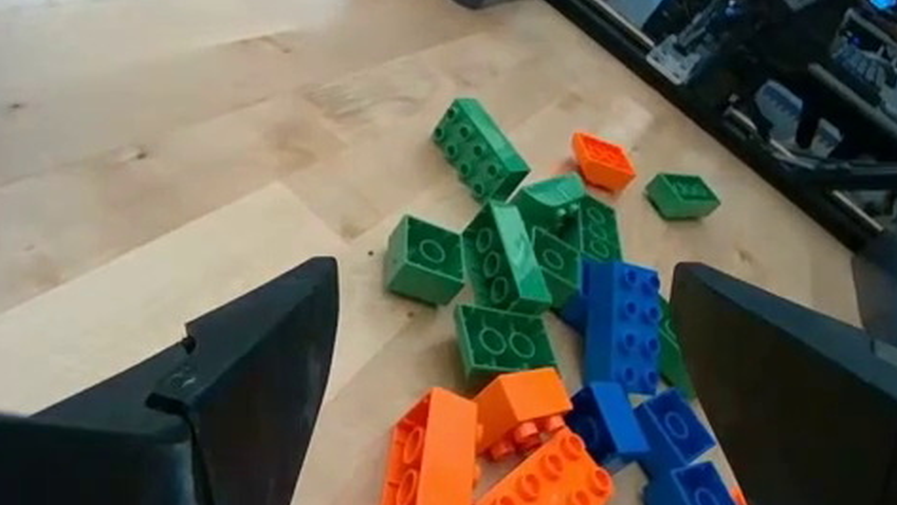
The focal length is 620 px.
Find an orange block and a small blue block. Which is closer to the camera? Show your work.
Orange block: pixel (433, 467), depth ≈ 20.2 cm
Small blue block: pixel (677, 435), depth ≈ 28.8 cm
Comparison: 20.2 < 28.8
Closer: orange block
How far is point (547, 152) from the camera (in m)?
0.477
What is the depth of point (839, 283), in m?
0.600
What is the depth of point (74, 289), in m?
0.215
